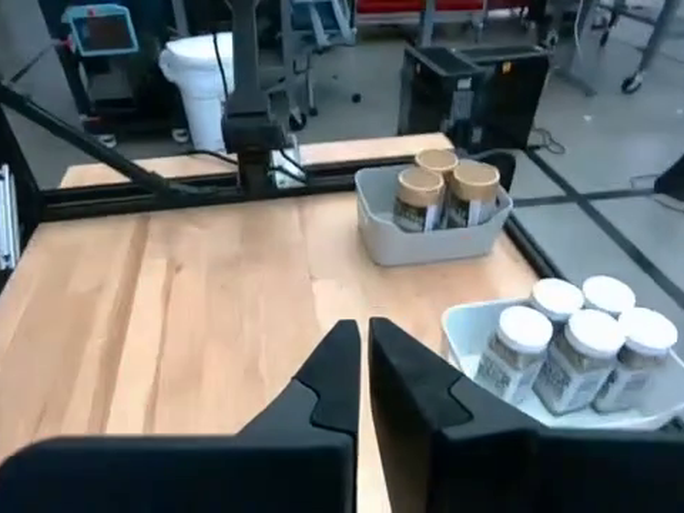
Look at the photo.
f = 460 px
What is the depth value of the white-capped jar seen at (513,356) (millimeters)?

Approximately 409 millimeters

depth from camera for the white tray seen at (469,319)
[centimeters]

Approximately 47.9 centimeters

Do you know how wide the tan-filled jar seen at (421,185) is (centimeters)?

Approximately 5.7 centimeters

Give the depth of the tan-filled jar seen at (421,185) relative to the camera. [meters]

Approximately 0.591 meters

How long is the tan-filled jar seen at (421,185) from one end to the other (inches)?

Approximately 3.1 inches

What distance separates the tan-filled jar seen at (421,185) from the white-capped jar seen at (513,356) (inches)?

Approximately 10.2 inches

